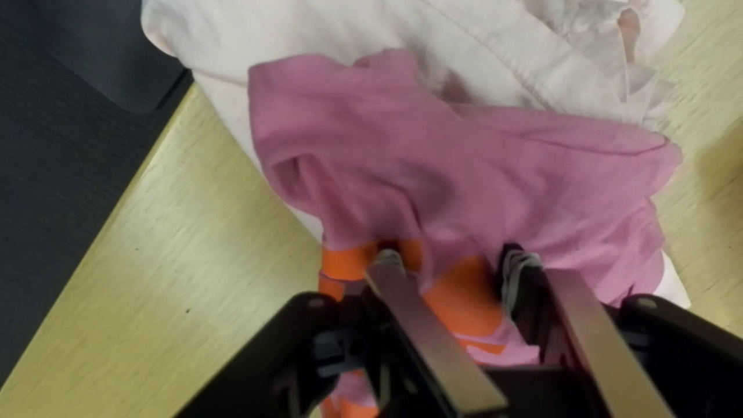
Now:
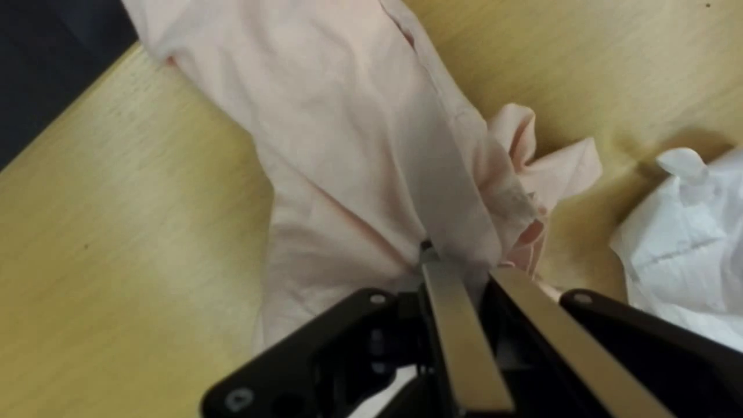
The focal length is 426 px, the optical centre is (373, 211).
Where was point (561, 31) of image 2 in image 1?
out of view
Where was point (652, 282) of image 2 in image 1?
out of view
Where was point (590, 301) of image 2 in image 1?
on the gripper
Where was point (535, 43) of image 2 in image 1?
out of view
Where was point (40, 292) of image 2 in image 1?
[151, 369]
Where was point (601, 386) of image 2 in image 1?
on the gripper
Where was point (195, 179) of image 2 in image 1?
[287, 214]
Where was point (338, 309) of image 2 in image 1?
on the gripper
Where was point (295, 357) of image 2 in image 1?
on the gripper
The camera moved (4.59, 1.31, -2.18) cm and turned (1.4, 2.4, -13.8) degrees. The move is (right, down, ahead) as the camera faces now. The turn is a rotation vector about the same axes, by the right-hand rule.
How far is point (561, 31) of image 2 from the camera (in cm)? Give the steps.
Same point in image 1: out of view, so can't triangulate
Estimated depth ≈ 21.2 cm
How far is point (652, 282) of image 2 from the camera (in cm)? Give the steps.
Same point in image 1: out of view, so can't triangulate
Estimated depth ≈ 22.3 cm
